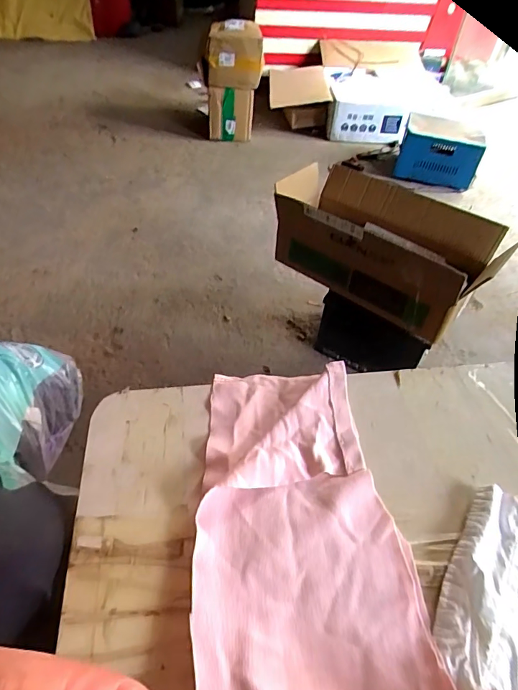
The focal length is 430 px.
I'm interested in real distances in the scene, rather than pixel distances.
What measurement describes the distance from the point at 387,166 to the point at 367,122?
0.20 meters

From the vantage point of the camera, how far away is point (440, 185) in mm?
1417

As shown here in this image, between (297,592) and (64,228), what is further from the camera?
(64,228)

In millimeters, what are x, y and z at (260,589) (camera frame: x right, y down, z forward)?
(1, 158, 285)

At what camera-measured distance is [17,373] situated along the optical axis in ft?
2.31

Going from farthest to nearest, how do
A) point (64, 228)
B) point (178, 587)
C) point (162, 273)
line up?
1. point (64, 228)
2. point (162, 273)
3. point (178, 587)

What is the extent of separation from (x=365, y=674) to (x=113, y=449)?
0.23m

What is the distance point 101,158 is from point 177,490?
1.76 meters

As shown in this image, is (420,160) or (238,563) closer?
(238,563)

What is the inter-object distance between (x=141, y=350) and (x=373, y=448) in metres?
0.74

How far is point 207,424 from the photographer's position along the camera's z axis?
370 mm

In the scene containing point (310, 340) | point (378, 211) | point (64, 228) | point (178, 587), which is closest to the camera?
point (178, 587)

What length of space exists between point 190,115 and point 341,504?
1971mm

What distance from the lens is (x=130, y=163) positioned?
5.450ft

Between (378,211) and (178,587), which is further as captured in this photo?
(378,211)

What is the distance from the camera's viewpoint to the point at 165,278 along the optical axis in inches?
46.85

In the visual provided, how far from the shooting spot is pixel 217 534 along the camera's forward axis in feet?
1.01

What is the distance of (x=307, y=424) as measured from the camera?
0.37m

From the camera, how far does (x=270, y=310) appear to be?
1.12 meters

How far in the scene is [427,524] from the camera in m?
0.32

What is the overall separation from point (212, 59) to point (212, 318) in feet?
3.12

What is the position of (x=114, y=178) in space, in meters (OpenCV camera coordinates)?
(-0.516, -0.597, 1.516)

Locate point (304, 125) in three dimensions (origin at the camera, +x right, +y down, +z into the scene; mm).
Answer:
(182, -883, 1706)
